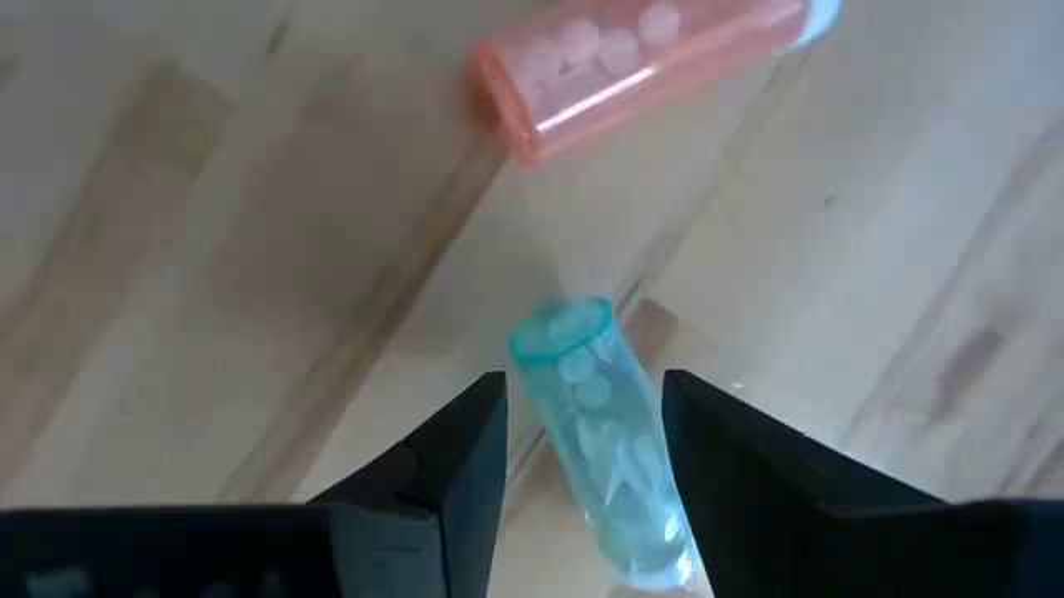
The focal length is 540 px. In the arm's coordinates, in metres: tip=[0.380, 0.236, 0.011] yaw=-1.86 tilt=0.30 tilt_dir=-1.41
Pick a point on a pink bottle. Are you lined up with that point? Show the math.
Pink bottle: at (607, 55)
Going straight down, the gripper lands at: (585, 381)
Gap right in the image ≈ 0.005 m
Gap up in the image ≈ 0.066 m
Image right, in the arm's axes = (cos(yaw), sin(yaw)) = (cos(-1.86), sin(-1.86)) = (-0.285, -0.958)
Image up, in the arm's axes = (-sin(yaw), cos(yaw)) = (0.958, -0.285)
Move = gap right × image right + gap up × image up = 0.005 × (-0.285, -0.958) + 0.066 × (0.958, -0.285) = (0.062, -0.024) m
New position = tip + move = (0.380, 0.236) + (0.062, -0.024) = (0.442, 0.212) m
Length of the move = √(0.062² + (-0.024)²) = 0.066 m
Lined up (within 0.02 m)? 0.066 ≥ 0.02, so no
